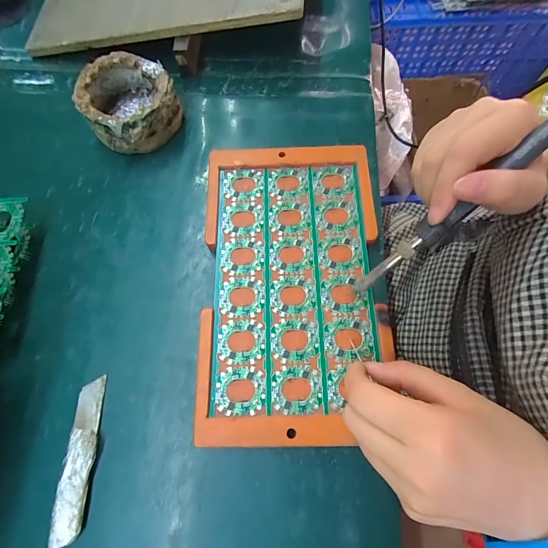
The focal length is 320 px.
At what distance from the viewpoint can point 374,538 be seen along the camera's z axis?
0.203 metres

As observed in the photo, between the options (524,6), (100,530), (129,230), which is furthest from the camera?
(524,6)

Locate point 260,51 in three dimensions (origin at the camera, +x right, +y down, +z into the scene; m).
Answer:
(-0.014, -0.237, 0.341)

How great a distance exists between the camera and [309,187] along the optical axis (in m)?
0.280

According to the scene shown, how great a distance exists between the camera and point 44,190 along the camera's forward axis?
0.973ft

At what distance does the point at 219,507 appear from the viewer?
210mm

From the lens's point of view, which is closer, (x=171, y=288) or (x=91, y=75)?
(x=171, y=288)

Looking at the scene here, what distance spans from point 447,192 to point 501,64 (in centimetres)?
111.6

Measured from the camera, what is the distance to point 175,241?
0.279 meters

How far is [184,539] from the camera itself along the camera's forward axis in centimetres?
20.7

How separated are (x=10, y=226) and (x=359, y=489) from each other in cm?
32.6

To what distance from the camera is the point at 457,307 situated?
0.989 ft

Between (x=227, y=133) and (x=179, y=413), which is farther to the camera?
(x=227, y=133)

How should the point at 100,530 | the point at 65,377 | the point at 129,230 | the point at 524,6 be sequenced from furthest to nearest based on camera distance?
the point at 524,6
the point at 129,230
the point at 65,377
the point at 100,530

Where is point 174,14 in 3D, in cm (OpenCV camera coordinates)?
(-9.6, -24.9, 30.8)

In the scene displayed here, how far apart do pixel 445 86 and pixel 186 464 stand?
115.0cm

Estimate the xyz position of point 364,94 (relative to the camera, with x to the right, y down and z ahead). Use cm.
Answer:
(9.2, -18.2, 32.6)

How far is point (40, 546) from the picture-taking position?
8.23 inches

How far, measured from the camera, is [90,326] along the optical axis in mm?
252

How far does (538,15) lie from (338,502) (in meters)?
1.234

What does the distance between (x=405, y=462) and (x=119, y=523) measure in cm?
19.0

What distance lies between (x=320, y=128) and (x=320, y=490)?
0.307 meters

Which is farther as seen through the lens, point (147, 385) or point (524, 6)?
point (524, 6)
